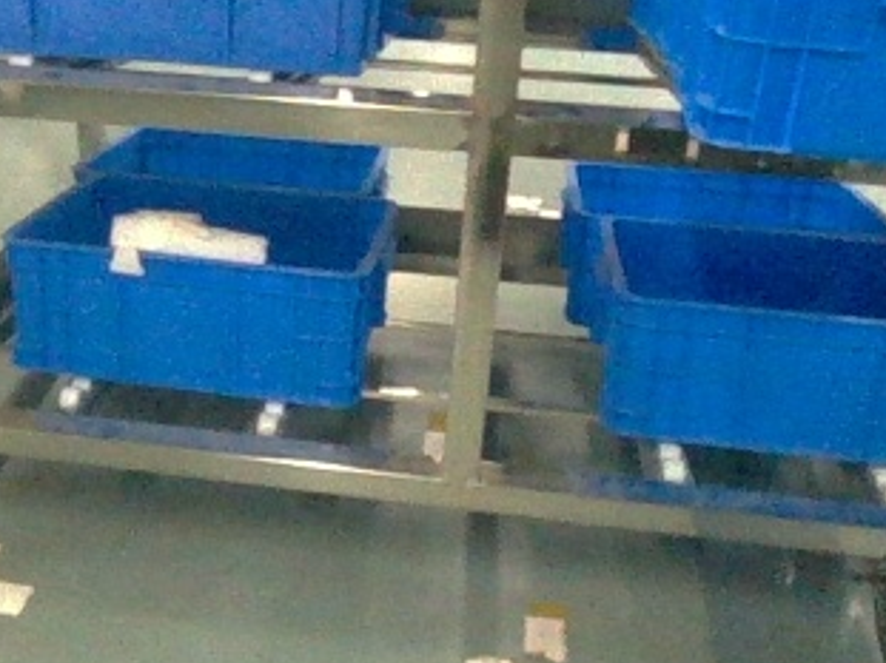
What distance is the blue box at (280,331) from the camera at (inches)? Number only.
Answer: 50.4
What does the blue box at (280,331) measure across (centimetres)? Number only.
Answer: 41.6
